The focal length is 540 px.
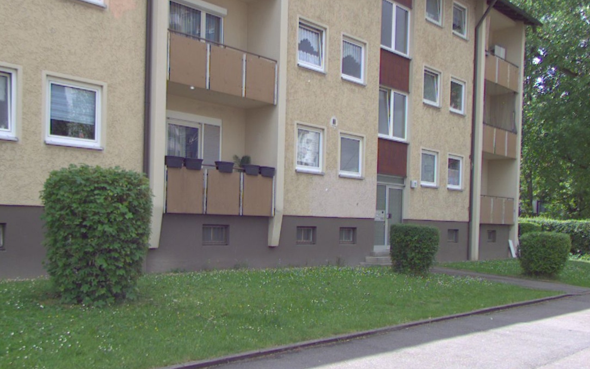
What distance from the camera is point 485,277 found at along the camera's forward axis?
14.8 meters

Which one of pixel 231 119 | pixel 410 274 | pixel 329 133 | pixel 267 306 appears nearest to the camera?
pixel 267 306

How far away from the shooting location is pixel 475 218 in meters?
22.2

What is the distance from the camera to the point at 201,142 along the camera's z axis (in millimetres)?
13682

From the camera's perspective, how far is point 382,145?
712 inches

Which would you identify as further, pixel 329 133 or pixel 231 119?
pixel 329 133

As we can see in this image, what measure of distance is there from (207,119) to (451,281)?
690 centimetres

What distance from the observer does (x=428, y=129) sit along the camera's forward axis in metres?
19.9

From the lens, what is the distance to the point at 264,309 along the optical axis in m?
7.52

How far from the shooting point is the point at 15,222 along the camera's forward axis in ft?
29.9

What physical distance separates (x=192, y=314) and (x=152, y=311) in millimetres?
528

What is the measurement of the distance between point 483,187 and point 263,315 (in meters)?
20.1

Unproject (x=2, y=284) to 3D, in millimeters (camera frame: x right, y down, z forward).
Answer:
(-4502, 1467, 7697)

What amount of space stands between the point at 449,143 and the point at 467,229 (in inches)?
133

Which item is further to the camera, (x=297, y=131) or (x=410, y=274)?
(x=297, y=131)

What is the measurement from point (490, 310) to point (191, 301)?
524 centimetres

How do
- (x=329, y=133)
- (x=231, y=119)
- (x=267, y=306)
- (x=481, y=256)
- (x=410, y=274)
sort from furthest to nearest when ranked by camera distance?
(x=481, y=256)
(x=329, y=133)
(x=231, y=119)
(x=410, y=274)
(x=267, y=306)

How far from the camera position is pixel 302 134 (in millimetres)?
15580

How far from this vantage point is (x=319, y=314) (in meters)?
7.67

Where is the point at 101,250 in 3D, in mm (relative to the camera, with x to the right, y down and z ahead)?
(-2577, 839, 6884)

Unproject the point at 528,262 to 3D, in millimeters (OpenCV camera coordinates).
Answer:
(6713, 2243, 16995)

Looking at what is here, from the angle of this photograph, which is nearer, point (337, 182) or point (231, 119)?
point (231, 119)

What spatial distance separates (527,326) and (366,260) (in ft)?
27.9
